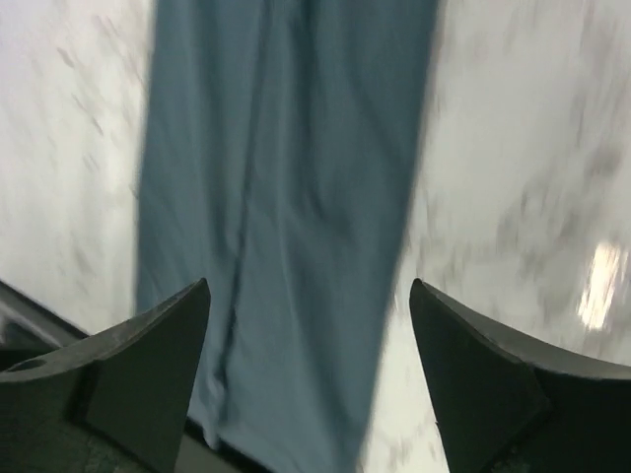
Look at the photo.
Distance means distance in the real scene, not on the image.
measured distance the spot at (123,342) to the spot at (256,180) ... 19.3 cm
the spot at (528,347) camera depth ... 8.4 cm
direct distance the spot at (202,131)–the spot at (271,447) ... 24.2 cm
